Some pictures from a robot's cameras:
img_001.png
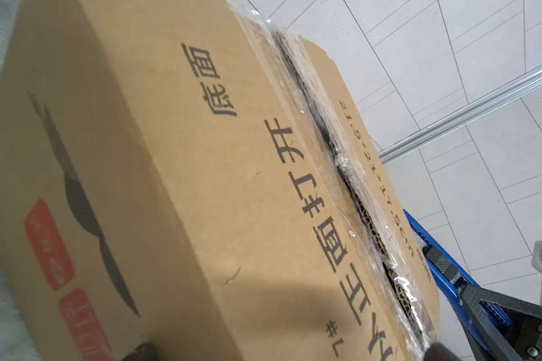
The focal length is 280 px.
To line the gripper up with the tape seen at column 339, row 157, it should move 3.2 cm to the right and 3.3 cm up.
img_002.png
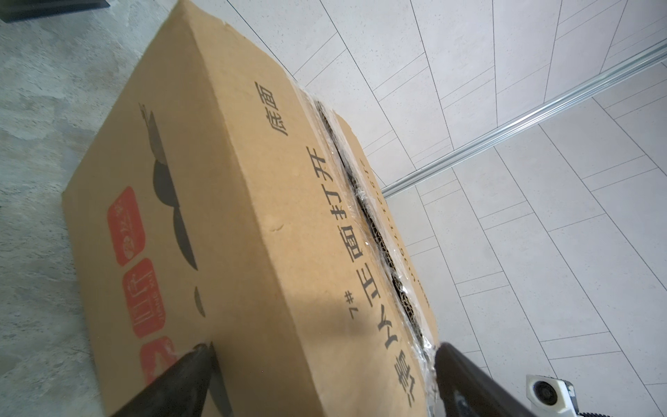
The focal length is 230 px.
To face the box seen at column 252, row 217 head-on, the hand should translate 2.5 cm to the left and 5.1 cm up.
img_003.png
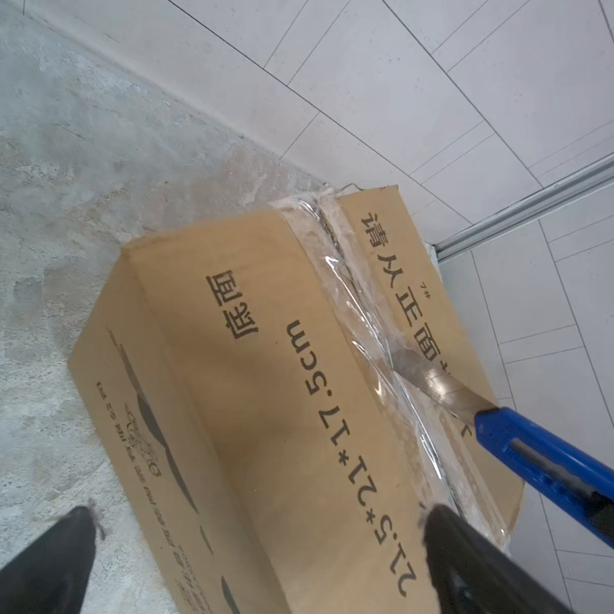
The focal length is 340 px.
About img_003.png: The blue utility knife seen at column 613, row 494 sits 12.0 cm from the camera.
